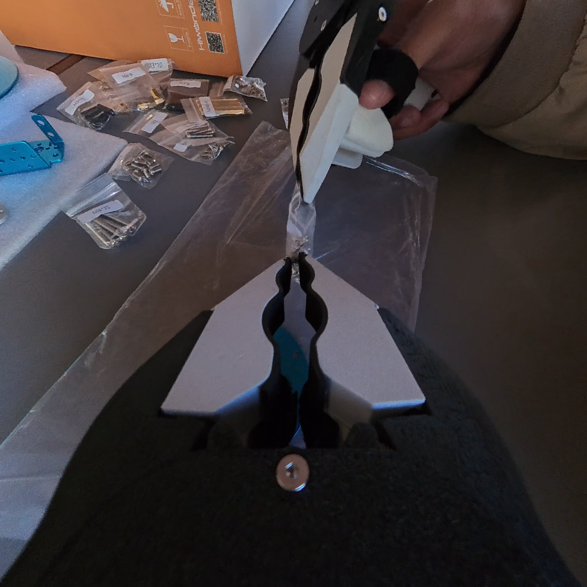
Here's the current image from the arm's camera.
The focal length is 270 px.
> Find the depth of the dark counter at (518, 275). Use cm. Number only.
18.9
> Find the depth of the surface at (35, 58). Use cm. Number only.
30.5
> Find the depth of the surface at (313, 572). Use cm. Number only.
4.1
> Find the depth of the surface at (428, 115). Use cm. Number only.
20.4
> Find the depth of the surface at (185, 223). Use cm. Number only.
20.5
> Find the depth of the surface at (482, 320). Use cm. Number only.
17.4
